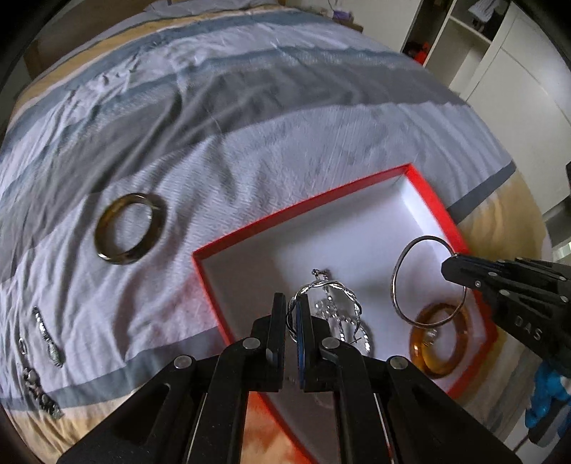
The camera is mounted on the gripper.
sensor-to-spot at (444, 282) distance (centimetres) = 18.2
the spot at (403, 114) z-depth (centimetres) = 26.7
depth at the spot at (193, 245) (centimetres) = 16.9
the spot at (325, 327) range from camera (centimetres) = 9.2
the spot at (311, 172) distance to camera (centimetres) = 20.7
the spot at (220, 183) depth from viewpoint (centimetres) = 19.3
est. distance the spot at (456, 247) to the spot at (193, 245) (centimetres) = 23.8
